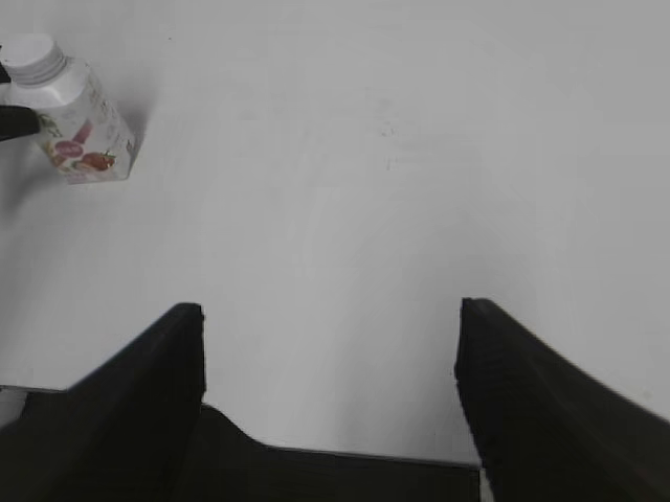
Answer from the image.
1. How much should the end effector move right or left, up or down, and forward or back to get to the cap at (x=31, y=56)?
192 mm left, 37 mm up, 264 mm forward
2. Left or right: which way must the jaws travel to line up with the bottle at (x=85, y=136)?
left
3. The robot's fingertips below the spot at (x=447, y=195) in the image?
yes
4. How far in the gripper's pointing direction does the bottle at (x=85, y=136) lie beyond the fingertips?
287 mm
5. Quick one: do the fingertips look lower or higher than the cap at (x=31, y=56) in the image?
lower
